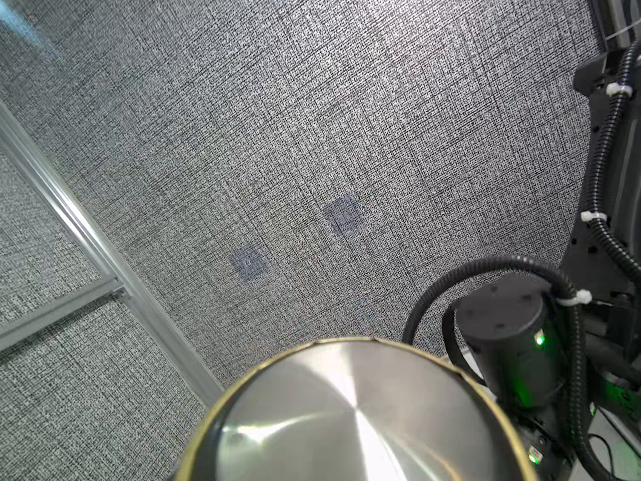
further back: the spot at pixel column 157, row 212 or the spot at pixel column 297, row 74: the spot at pixel column 157, row 212
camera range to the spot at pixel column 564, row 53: 439 mm
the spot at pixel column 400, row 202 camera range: 547 mm
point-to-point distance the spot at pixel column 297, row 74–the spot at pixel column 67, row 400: 656 mm
